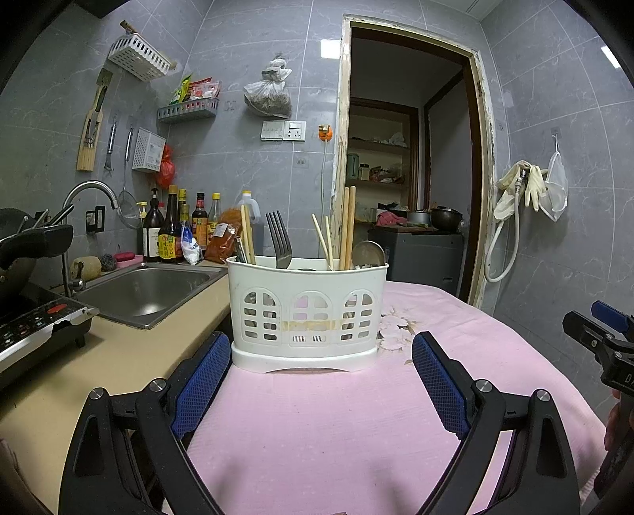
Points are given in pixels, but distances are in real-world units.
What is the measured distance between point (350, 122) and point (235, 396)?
2409 mm

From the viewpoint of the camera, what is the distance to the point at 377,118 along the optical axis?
2.023m

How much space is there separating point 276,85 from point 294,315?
0.884m

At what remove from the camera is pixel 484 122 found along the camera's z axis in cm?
82.6

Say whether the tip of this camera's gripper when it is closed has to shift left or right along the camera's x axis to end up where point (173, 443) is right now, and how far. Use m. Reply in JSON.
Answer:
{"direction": "left", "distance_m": 0.039}

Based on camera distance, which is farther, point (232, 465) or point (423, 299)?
point (423, 299)

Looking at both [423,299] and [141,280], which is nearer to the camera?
[423,299]

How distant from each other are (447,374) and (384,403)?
171mm

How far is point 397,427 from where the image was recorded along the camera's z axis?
0.592ft

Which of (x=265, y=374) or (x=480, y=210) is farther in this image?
(x=480, y=210)

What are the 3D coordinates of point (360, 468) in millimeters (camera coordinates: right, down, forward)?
(32, 153, 137)

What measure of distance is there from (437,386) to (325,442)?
0.447 ft

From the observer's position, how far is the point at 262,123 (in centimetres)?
82.3

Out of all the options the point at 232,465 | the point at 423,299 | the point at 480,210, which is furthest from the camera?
the point at 480,210

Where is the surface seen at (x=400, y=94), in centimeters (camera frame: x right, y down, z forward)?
(79.6, -166.8, 181.8)

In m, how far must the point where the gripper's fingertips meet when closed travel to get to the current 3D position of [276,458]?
0.118

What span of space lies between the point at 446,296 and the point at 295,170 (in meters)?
0.680

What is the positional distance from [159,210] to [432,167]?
198.9 centimetres

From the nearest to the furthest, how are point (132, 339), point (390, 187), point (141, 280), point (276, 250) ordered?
1. point (276, 250)
2. point (132, 339)
3. point (141, 280)
4. point (390, 187)

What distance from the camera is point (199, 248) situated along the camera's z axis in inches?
30.68

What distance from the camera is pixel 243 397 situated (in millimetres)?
214

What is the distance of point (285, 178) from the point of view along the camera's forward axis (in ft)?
2.872

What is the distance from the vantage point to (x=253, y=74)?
0.771 m

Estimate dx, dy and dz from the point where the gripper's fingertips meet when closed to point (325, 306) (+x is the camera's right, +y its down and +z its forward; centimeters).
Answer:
(0.8, 0.6, 12.3)

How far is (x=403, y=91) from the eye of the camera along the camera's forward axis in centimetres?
179.8

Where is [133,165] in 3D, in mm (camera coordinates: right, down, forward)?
(-674, -372, 640)

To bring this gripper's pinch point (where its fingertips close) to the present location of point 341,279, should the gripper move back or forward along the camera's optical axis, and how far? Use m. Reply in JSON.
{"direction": "forward", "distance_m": 0.120}
